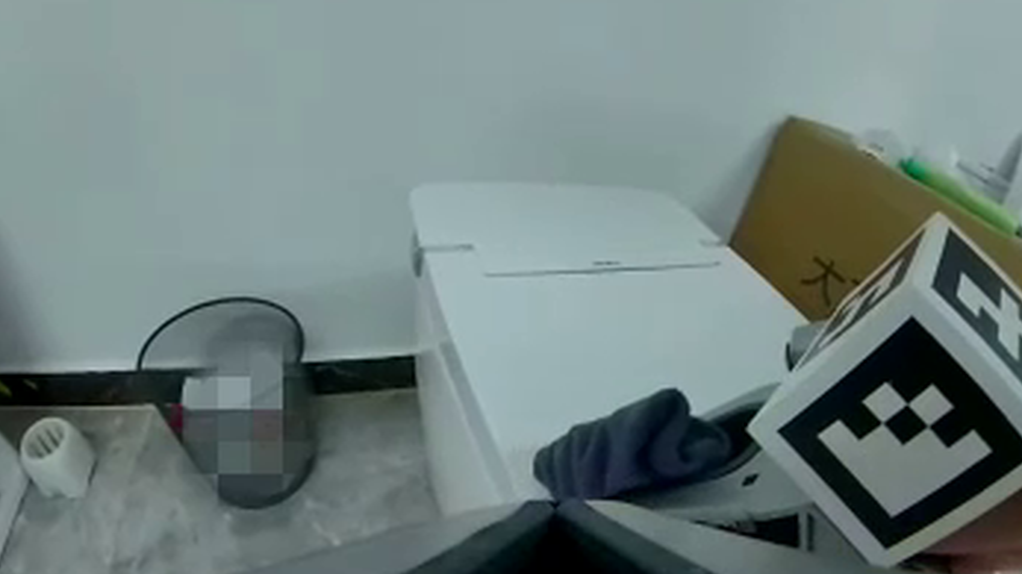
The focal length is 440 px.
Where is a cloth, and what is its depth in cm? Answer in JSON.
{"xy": [634, 448], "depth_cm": 19.9}
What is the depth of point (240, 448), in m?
0.540
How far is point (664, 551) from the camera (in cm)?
7.9
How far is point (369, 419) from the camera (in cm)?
78.9
